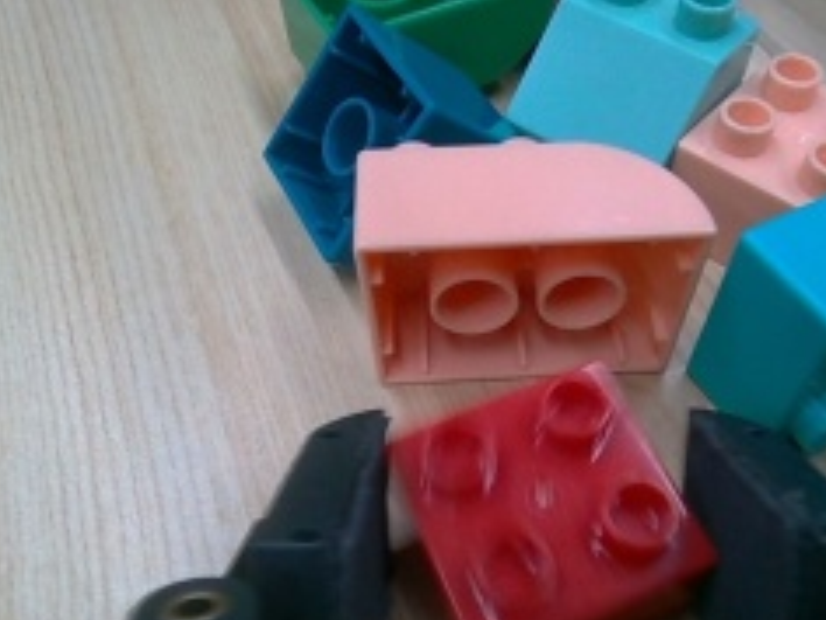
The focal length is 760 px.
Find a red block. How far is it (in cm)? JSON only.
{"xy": [565, 544], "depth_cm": 9.7}
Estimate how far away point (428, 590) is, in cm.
10.6
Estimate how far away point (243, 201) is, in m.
0.148
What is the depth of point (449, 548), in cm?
8.5
